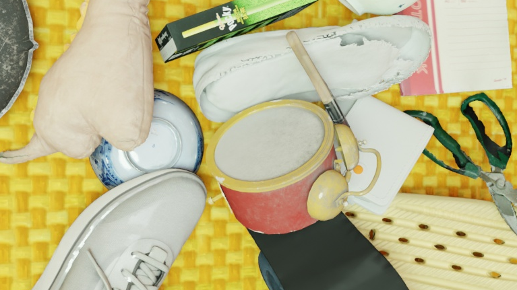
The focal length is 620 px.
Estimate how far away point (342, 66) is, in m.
0.58
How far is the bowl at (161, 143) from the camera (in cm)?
58.8
